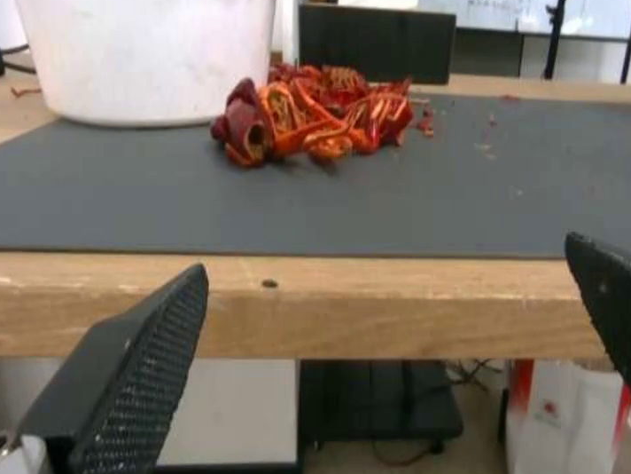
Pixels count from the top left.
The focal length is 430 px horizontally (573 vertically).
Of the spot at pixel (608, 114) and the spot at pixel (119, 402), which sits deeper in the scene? It would be the spot at pixel (608, 114).
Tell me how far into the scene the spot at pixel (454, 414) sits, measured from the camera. Close to 45 inches.
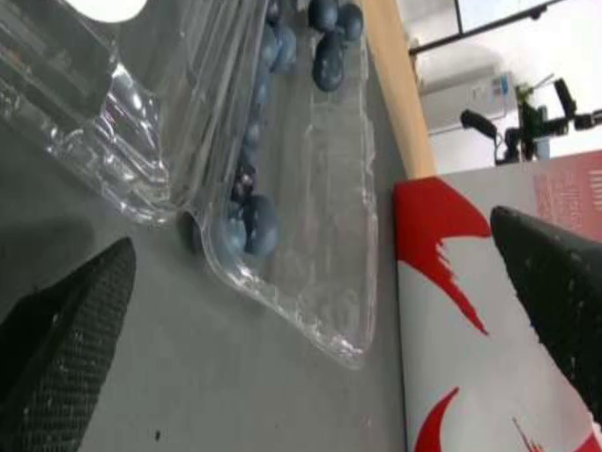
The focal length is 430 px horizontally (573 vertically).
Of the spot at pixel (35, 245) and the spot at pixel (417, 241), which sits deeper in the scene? It would be the spot at pixel (417, 241).
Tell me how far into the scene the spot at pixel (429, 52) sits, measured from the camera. Close to 118 inches.
